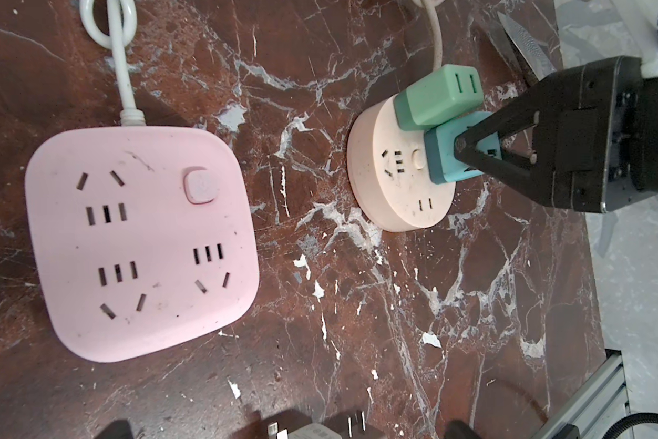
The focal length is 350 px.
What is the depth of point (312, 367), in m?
0.246
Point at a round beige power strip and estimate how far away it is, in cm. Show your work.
Pixel: (401, 201)
Edges: (359, 116), (427, 227)
Span in pixels = √((427 − 359)² + (227 − 116)²) = 130 px
Real span ≈ 9.6 cm
Distance from the camera = focal length × real span / span in pixels = 350 × 9.6 / 130 = 25.8 cm
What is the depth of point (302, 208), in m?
0.251
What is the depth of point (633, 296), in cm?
54.6
